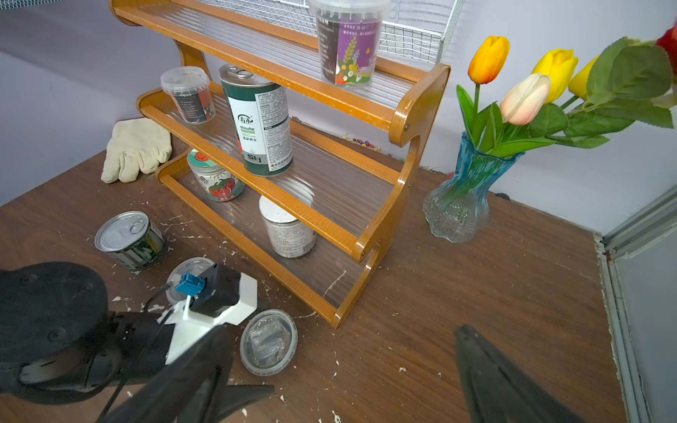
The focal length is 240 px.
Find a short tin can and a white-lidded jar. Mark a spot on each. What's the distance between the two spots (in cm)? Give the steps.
Short tin can: pixel (128, 237), depth ≈ 38.4 cm
White-lidded jar: pixel (184, 81), depth ≈ 37.5 cm
Difference in the image plane ≈ 25.1 cm
Depth difference = 38.4 - 37.5 = 0.9 cm
Total distance = √(difference in the image plane² + depth difference²) = √(25.1² + 0.9²) = 25.1 cm
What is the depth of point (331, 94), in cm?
21.4
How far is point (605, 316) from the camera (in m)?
0.393
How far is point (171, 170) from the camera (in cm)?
53.0
